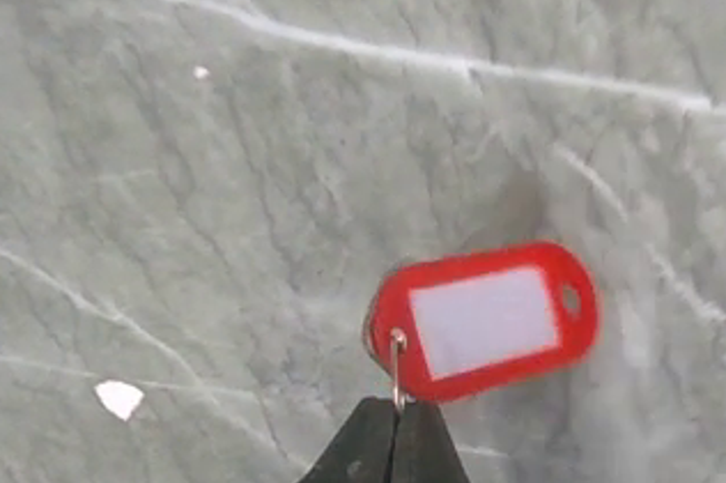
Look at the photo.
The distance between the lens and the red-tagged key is 6 inches.
